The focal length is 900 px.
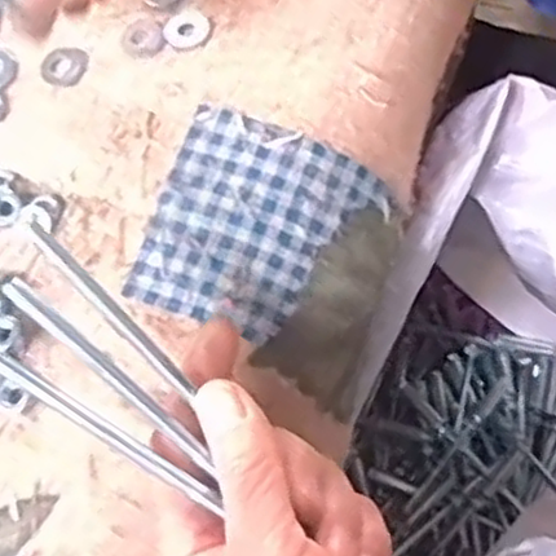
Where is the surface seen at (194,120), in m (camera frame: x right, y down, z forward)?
(-0.033, -0.063, 0.364)

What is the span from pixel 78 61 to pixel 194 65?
5.1cm

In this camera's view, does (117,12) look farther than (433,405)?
No

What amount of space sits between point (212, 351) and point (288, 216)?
2.78 inches

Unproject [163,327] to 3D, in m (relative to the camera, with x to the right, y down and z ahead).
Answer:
(-0.042, 0.019, 0.340)

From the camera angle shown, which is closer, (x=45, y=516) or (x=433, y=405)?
(x=45, y=516)

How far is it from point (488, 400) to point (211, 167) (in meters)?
0.447

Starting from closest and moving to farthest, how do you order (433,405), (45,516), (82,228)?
1. (45,516)
2. (82,228)
3. (433,405)

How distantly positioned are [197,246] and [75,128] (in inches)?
3.04

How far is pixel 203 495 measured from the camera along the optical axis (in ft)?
0.938

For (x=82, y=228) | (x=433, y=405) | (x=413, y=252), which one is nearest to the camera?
(x=82, y=228)

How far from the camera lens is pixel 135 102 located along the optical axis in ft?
1.224

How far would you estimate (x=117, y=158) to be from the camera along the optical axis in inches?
14.41

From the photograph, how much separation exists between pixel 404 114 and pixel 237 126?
73 mm

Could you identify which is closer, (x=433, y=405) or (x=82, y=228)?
(x=82, y=228)

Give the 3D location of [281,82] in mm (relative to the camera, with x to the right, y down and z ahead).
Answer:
(2, -79, 364)

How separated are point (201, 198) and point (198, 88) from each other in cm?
5.0

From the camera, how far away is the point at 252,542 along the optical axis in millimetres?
261

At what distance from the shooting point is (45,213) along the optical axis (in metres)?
0.365

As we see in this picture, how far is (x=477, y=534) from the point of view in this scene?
694 millimetres

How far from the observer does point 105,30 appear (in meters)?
0.391

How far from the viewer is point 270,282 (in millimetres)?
343

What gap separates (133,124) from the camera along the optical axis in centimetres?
36.9
